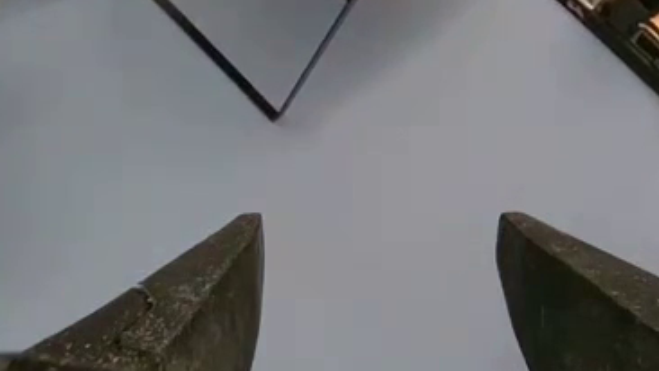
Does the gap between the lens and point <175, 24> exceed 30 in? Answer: No
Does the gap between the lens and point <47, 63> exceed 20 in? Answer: No
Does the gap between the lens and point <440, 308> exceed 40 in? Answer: No
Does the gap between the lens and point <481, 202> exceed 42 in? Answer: No
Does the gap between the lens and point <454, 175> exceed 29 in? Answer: No
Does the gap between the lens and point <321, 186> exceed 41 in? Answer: No
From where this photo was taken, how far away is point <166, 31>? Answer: 18.1 in
